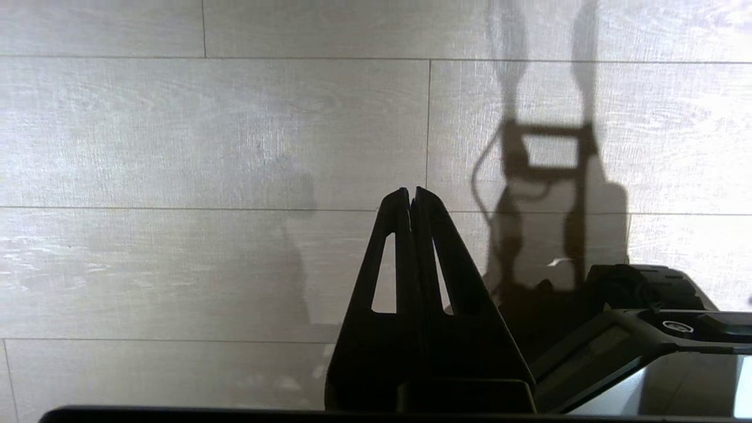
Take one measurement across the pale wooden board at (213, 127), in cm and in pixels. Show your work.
Physical size ≈ 19.1 cm
Endpoints: (213, 207), (214, 60)
Size in pixels = √((214 − 213)² + (207 − 60)²) = 147 px
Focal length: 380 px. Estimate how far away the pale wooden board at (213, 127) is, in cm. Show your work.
Distance from the camera = focal length × physical size / size in pixels = 380 × 19.1 / 147 = 49.4 cm
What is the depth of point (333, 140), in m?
0.502
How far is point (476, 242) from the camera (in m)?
0.526
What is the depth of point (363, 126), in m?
0.498
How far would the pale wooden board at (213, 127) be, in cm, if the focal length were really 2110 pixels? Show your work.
Distance from the camera = focal length × physical size / size in pixels = 2110 × 19.1 / 147 = 274.2 cm
